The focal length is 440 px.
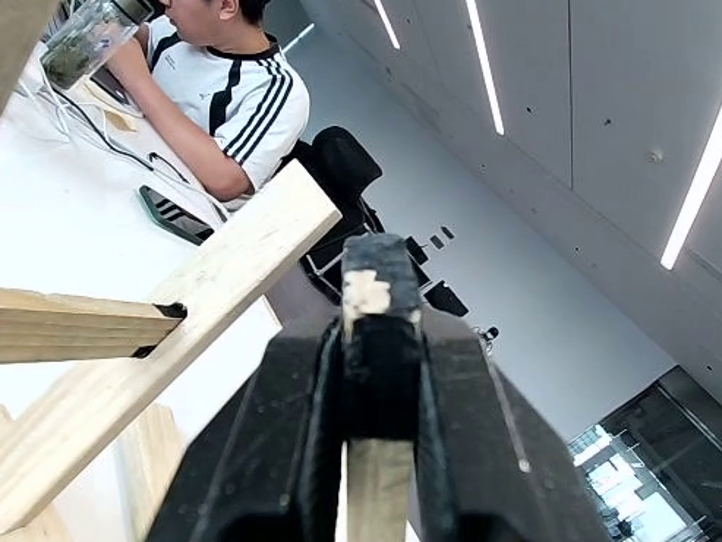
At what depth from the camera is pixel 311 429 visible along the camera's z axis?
0.06 m

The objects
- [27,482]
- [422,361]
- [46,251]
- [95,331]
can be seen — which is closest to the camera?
[422,361]

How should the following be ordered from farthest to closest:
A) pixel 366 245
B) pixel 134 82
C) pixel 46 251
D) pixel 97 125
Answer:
pixel 134 82, pixel 97 125, pixel 46 251, pixel 366 245

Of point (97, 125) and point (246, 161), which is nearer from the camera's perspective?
point (97, 125)

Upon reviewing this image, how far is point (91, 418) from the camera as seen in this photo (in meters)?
0.20

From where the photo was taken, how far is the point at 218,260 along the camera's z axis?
22.0 centimetres

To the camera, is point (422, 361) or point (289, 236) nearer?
point (422, 361)

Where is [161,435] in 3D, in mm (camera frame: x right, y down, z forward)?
(-144, 120, 320)

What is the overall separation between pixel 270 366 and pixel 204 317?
0.15 m

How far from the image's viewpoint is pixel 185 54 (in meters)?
1.06

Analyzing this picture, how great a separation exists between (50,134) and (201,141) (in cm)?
41.5

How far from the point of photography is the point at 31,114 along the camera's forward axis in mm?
545

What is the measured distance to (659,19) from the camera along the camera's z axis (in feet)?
7.27

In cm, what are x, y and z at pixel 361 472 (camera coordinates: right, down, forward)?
(0.0, 3.6, 7.9)

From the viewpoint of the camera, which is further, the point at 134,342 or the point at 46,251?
the point at 46,251

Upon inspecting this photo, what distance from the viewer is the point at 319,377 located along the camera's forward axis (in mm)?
70

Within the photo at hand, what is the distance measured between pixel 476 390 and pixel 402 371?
0.01 m

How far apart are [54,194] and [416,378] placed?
0.52 meters

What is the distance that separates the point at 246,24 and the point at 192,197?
439 millimetres

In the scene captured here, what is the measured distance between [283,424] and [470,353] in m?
0.03

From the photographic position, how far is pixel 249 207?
226 millimetres

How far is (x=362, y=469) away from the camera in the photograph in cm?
7.9

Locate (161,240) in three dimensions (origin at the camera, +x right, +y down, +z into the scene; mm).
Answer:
(-265, -39, 599)
